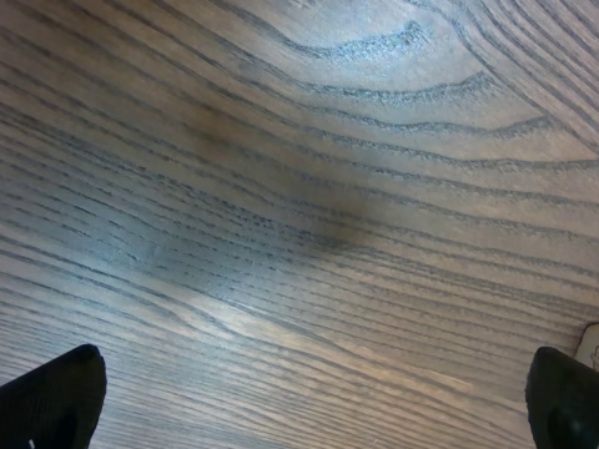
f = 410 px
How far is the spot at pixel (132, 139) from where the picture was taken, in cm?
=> 13.2 cm
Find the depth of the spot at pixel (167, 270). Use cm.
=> 15.5 cm
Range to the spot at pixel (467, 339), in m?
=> 0.191 m
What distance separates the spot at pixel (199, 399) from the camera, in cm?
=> 18.7 cm
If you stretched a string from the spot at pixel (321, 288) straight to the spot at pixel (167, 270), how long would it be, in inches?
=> 2.4 in
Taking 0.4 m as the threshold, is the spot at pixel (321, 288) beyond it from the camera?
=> No
